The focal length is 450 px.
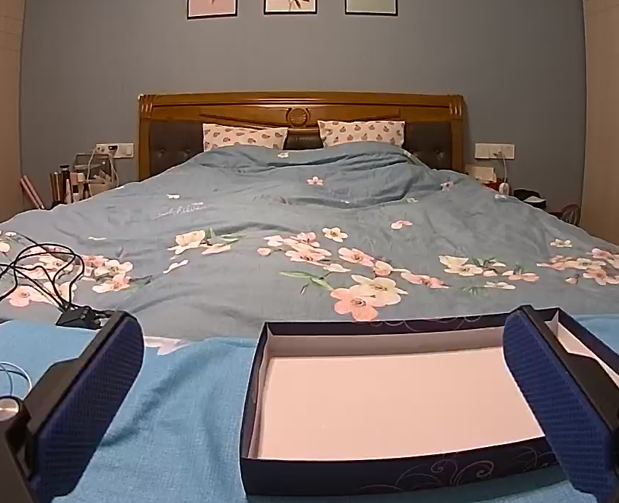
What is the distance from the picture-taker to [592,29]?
2.061 m

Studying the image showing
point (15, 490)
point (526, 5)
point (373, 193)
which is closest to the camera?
point (15, 490)

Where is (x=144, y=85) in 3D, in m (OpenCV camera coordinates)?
(-0.960, -0.926, 2.330)

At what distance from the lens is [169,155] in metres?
2.314

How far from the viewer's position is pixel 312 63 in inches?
89.61

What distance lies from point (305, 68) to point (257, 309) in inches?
77.68

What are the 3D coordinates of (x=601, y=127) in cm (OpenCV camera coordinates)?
(172.0, -67.0, 216.2)

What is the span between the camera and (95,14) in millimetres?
2210

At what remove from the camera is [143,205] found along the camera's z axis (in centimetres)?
134.4

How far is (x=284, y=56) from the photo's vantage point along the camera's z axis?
226.9 cm

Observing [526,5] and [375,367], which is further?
[526,5]

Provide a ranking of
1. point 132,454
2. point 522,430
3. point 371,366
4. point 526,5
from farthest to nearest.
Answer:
point 526,5
point 371,366
point 522,430
point 132,454

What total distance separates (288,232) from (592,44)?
2367 mm

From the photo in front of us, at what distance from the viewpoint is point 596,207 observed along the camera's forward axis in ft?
7.547

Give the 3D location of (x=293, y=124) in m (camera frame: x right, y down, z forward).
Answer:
(-0.083, -0.656, 2.271)

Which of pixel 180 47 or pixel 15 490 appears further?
pixel 180 47

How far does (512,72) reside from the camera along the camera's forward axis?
7.376ft

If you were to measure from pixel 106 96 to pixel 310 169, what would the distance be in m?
1.377

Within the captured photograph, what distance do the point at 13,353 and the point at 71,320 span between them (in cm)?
30.3

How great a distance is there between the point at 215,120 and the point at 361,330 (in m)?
2.077

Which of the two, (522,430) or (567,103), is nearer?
(522,430)

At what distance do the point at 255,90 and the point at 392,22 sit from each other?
2.782 ft

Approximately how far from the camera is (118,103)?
2.360m
